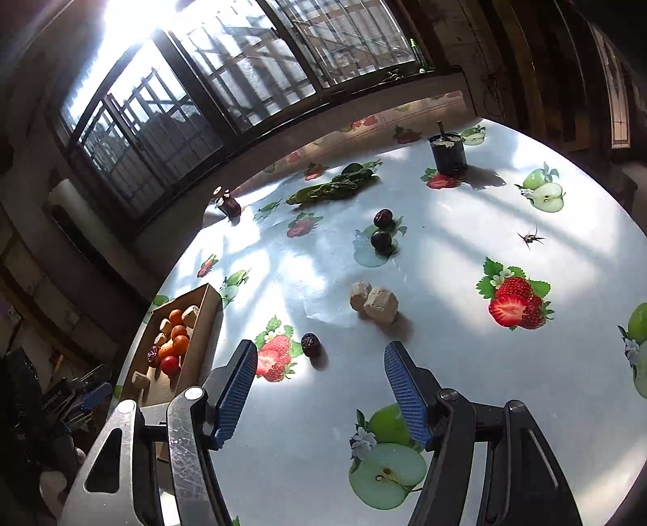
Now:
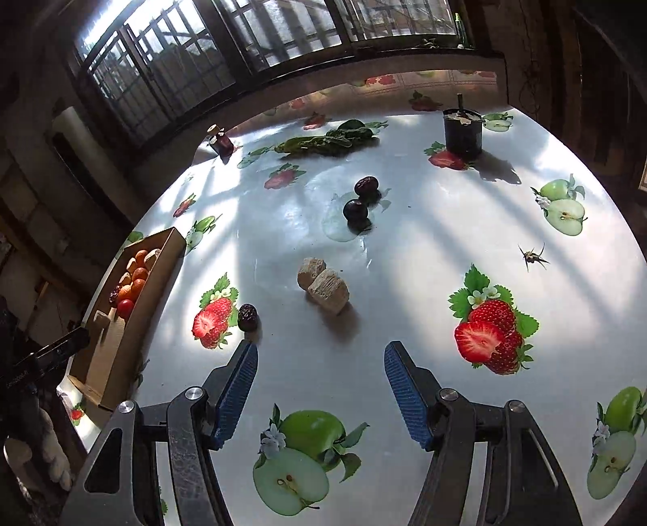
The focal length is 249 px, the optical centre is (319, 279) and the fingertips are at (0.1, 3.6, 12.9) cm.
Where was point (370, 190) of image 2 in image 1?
[387, 220]
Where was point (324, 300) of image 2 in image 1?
[381, 311]
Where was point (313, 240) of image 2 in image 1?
[351, 271]
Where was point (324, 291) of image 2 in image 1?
[380, 303]
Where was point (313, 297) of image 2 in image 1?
[368, 314]
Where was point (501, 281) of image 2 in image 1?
[512, 263]
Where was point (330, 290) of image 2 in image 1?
[384, 302]
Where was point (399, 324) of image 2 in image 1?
[444, 316]
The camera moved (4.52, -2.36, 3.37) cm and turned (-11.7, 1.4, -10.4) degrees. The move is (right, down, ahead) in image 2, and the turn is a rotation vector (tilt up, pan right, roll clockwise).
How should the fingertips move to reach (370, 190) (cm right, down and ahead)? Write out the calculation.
Match in image 1: (387, 220)
Lens distortion: small
Corrected for the turn = (387, 220) rotated by (11.7, -1.4, 10.4) degrees = (400, 178)
Shift in x = 400 - 370 = 30 px
Pixels from centre = 400 - 319 = 81 px
Depth = (focal length * move right - pixels from centre * move ahead) / shift = (249 * 4.52 - 81 * 3.37) / 30 = (1125.48 - 272.97) / 30 = 852.51 / 30 = 28.4 cm
Right of the camera ~ 6.2 cm
Down from the camera ~ -10.8 cm
Offset = (right, down, depth) - fingertips = (6.2, -10.8, 28.4) - (0.1, 3.6, 12.9) = (6.1, -14.4, 15.5) cm
Between the fingers? no
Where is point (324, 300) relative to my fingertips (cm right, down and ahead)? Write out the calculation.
Match in image 1: (381, 311)
Lens distortion: small
Corrected for the turn = (381, 311) rotated by (11.7, -1.4, 10.4) degrees = (372, 270)
Shift in x = 372 - 324 = 48 px
Pixels from centre = 372 - 319 = 53 px
Depth = (focal length * move right - pixels from centre * move ahead) / shift = (249 * 4.52 - 53 * 3.37) / 48 = (1125.48 - 178.61) / 48 = 946.87 / 48 = 19.7 cm
Right of the camera = (x - centre x) * depth / focal length = (324 - 319) * 19.7 / 249 = 0.4 cm
Down from the camera = (y - centre y) * depth / focal length = (300 - 279) * 19.7 / 249 = 1.7 cm
Offset = (right, down, depth) - fingertips = (0.4, 1.7, 19.7) - (0.1, 3.6, 12.9) = (0.3, -1.9, 6.8) cm
Between the fingers? no
